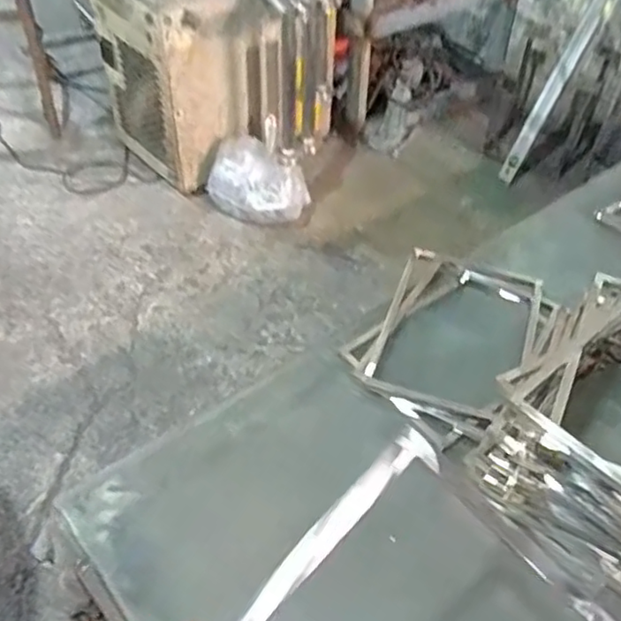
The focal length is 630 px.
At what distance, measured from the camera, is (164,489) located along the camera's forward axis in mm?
897

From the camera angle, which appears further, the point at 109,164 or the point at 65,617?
the point at 109,164

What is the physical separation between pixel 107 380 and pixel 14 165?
782 millimetres

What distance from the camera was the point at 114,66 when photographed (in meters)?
1.608

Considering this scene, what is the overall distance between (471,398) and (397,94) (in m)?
1.276

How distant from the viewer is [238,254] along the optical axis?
1579mm

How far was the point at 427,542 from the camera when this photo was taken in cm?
84.5

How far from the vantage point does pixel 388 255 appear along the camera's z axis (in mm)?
1602

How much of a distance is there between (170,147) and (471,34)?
3.743ft

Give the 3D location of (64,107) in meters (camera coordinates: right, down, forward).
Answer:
(-0.710, -0.583, 1.920)

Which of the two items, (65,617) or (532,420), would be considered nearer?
(532,420)

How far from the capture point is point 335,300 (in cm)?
150.7

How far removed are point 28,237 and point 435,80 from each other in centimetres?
130.4

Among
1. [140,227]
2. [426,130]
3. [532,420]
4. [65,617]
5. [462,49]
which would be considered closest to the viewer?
[532,420]

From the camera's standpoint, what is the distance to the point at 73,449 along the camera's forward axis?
120.6 cm

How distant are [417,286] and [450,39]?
137.6 cm

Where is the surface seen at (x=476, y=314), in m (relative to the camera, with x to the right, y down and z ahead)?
(0.301, 0.009, 1.139)

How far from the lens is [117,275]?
1.524 metres

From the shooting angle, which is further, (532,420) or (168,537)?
(168,537)

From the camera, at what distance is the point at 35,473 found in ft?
3.854

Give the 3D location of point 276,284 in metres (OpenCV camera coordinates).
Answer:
(-0.080, -0.059, 1.515)

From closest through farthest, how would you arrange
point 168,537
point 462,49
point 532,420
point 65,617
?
1. point 532,420
2. point 168,537
3. point 65,617
4. point 462,49

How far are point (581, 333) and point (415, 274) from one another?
377 mm
